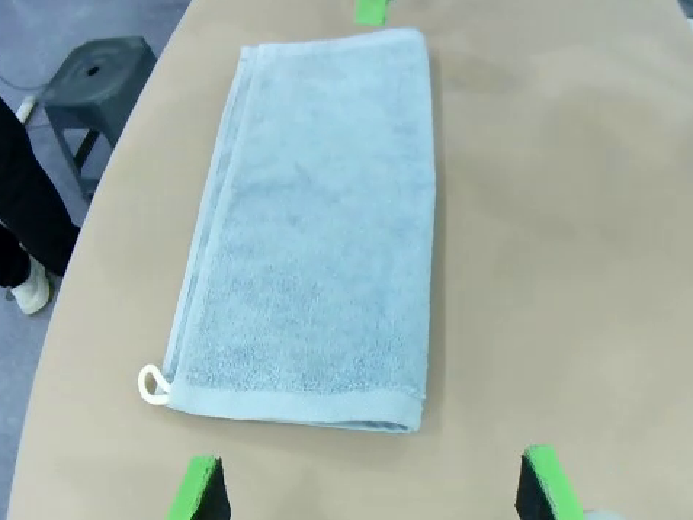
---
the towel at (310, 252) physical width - 176 millimeters
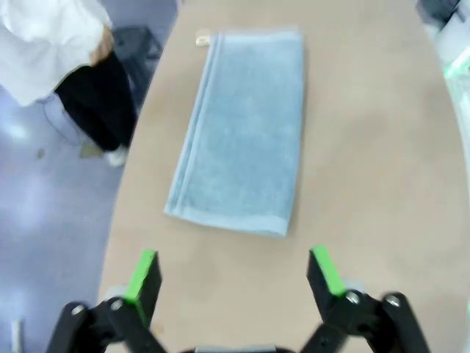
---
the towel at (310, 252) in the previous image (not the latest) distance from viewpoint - 365 millimeters
